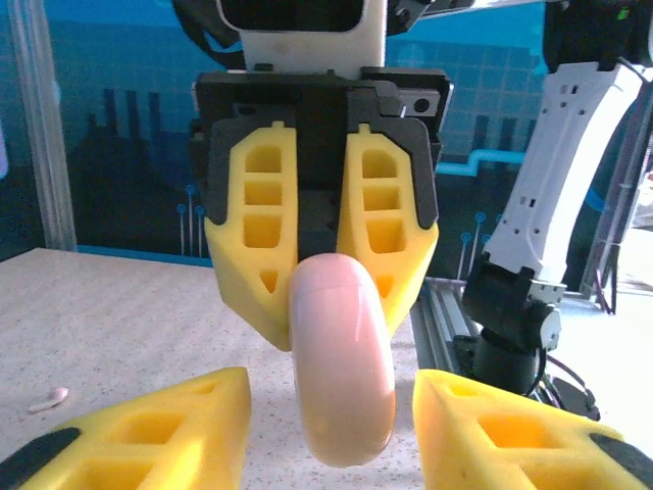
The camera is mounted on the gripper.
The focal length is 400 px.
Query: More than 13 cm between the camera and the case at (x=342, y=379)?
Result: No.
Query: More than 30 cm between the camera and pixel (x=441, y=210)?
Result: Yes.
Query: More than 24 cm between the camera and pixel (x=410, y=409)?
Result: Yes.
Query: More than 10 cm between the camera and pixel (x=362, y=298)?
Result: No.
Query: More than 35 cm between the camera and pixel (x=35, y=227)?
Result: Yes.
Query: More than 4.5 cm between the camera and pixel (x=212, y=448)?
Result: Yes.
